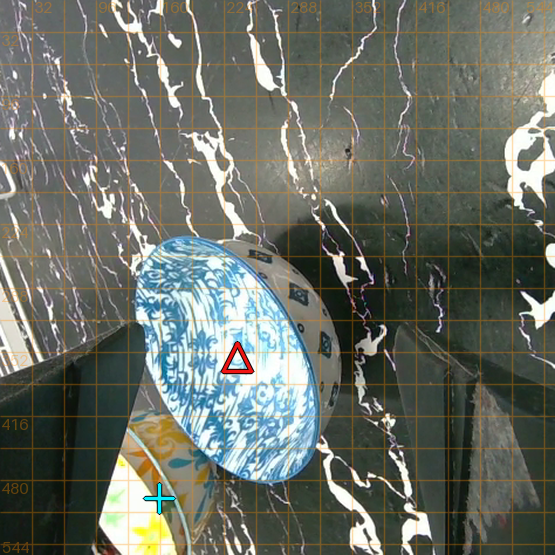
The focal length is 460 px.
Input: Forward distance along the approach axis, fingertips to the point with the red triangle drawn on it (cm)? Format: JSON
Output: {"result_cm": 4.9}
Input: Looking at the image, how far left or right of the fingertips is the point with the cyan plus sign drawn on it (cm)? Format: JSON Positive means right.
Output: {"right_cm": -7.3}
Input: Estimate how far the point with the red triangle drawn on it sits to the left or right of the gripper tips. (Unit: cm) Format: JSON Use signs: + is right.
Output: {"right_cm": -2.3}
